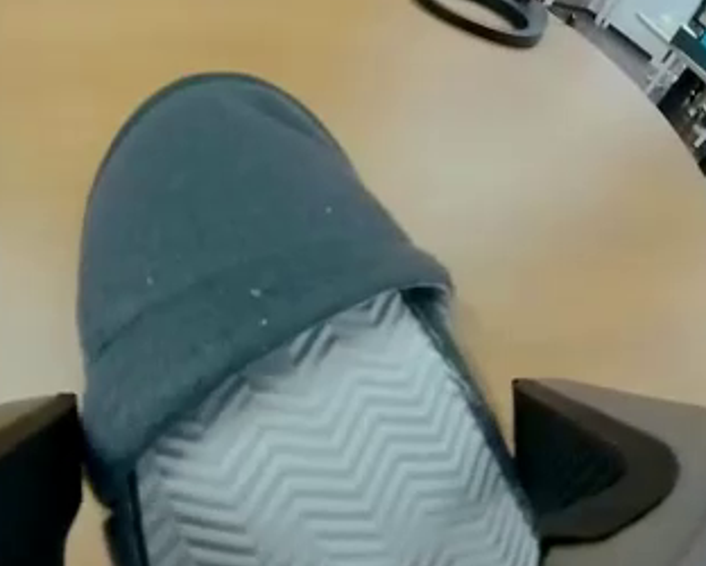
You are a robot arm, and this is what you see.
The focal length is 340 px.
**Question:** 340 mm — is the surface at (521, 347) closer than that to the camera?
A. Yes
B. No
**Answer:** A

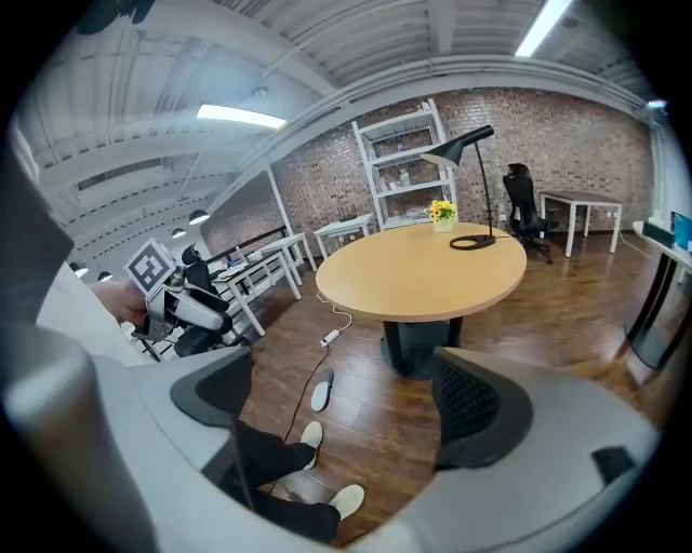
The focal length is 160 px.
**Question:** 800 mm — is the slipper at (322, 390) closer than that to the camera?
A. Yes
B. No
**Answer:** B

